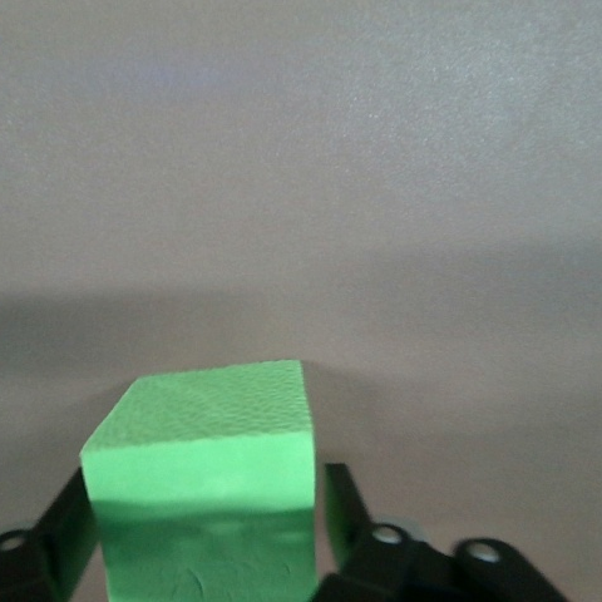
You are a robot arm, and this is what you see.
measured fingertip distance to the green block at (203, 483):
5 cm
